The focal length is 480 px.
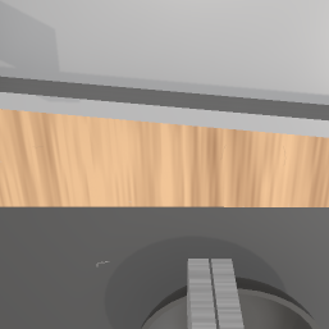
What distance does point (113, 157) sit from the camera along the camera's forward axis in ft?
0.704

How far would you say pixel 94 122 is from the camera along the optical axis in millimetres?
206

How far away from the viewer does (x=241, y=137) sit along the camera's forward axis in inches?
8.16

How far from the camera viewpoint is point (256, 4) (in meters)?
0.177

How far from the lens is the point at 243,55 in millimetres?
186

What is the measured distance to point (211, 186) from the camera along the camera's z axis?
0.220m

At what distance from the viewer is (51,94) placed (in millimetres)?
183

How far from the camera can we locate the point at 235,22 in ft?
0.591
